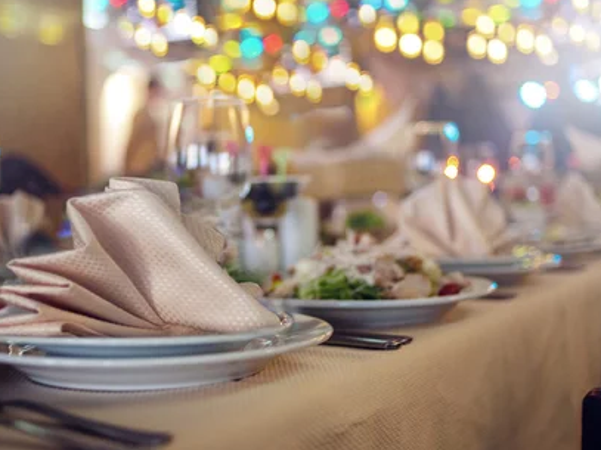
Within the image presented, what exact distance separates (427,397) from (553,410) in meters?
0.50

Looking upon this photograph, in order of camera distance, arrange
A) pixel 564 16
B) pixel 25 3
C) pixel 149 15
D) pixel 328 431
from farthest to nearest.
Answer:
pixel 564 16, pixel 149 15, pixel 25 3, pixel 328 431

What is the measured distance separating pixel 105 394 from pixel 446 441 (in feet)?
1.32

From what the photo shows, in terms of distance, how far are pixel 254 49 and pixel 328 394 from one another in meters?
10.0

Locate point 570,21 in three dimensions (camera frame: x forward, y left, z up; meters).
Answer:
(12.06, -3.73, 2.81)

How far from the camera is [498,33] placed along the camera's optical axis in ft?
38.2

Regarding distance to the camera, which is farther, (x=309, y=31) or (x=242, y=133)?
(x=309, y=31)

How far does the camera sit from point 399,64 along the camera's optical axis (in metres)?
12.2

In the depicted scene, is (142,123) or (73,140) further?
(142,123)

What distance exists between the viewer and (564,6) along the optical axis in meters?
12.0

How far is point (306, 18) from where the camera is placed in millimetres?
10248

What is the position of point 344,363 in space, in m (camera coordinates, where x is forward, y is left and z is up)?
(0.79, -0.04, -0.13)

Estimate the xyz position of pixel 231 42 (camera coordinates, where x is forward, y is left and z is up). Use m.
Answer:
(10.60, 0.85, 2.24)

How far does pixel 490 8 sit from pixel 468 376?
11315 millimetres

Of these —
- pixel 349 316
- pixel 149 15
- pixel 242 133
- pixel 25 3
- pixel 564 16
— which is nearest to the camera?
pixel 349 316

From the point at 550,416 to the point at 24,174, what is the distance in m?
2.44

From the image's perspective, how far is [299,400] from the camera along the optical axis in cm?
65

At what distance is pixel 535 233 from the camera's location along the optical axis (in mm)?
2055

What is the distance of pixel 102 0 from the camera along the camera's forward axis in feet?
33.1

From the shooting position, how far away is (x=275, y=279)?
1203 mm

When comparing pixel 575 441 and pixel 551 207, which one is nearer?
pixel 575 441

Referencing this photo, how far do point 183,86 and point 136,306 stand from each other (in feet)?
36.7

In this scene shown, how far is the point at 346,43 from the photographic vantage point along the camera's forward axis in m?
11.2
